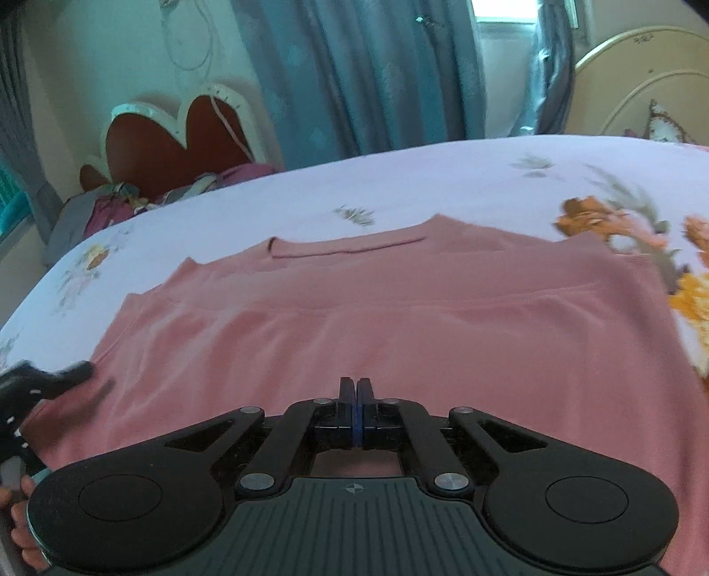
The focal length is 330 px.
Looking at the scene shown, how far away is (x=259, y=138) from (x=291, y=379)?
133.0 cm

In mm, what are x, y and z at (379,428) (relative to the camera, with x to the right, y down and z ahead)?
(8, 36, 93)

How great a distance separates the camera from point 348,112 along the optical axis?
1.092 m

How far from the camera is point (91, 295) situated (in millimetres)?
401

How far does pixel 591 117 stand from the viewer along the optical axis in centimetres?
85.7

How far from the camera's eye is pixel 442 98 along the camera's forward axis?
95.8cm

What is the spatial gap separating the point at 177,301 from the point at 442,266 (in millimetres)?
257

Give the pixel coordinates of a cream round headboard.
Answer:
(642, 79)

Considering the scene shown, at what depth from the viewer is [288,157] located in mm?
1247

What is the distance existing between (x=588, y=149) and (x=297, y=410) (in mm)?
502

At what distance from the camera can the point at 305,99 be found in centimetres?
105.0

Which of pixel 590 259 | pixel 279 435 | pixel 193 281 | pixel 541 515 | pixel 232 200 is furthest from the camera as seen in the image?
pixel 232 200

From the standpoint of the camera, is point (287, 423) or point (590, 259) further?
point (590, 259)

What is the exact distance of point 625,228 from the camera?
9.39 inches

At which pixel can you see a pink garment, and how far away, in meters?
(399, 319), 0.232 meters

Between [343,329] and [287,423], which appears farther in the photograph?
[343,329]

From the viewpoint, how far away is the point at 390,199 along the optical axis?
355 mm

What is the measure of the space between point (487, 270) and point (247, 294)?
0.205 m

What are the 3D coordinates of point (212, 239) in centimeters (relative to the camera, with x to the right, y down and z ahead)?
(-18.7, -8.9, 40.6)

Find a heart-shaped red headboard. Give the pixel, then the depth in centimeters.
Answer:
[177, 137], 123.1 centimeters

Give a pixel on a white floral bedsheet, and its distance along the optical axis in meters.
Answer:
(309, 195), 0.417 meters
